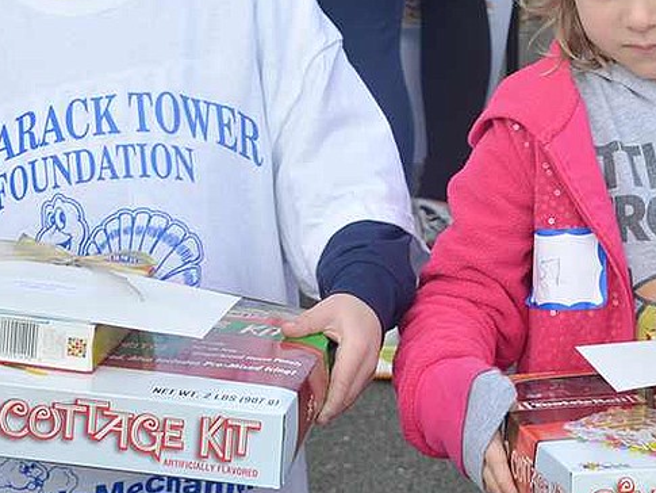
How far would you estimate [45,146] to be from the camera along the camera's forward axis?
1915 mm

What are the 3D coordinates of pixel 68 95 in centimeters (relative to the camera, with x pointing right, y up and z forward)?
(-27, 16, 191)

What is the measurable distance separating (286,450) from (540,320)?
1.52 feet

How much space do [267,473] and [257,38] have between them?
1.87 feet

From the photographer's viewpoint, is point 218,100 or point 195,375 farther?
point 218,100

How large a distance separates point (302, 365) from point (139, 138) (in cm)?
38

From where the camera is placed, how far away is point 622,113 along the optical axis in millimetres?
1972

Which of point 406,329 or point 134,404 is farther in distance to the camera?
point 406,329

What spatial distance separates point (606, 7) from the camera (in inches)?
75.1

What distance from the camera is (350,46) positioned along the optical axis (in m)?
3.40

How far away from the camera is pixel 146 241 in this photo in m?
1.92

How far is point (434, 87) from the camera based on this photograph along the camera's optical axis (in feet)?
14.2

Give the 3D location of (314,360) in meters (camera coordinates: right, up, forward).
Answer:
(-0.01, -0.11, 1.67)

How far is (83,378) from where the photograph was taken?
1620 mm

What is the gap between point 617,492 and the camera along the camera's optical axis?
5.01 ft

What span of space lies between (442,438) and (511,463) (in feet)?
0.32

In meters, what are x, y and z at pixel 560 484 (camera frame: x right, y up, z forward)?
(0.20, -0.20, 1.54)

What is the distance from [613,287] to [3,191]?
0.66 meters

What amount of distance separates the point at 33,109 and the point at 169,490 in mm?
432

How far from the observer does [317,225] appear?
1.93 m
